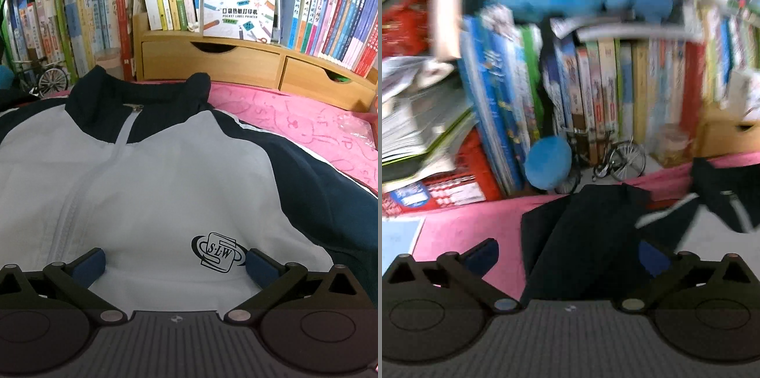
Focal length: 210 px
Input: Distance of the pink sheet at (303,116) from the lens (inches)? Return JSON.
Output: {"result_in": 11.1}
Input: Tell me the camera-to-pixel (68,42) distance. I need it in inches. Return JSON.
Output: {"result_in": 10.9}
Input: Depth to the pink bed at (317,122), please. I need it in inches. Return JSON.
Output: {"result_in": 10.9}
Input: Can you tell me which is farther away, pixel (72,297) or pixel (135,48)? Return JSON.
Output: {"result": "pixel (135,48)"}
